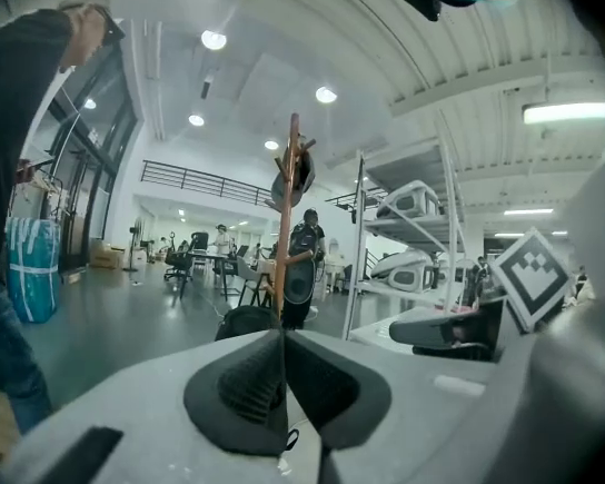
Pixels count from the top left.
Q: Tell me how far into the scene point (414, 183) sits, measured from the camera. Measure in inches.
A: About 36.7in from the camera.
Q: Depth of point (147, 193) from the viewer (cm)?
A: 409.6cm, roughly.
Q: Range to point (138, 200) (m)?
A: Around 3.957m.
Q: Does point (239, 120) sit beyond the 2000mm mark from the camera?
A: yes
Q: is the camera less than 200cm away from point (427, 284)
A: yes
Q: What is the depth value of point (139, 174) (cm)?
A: 380.3cm, roughly.
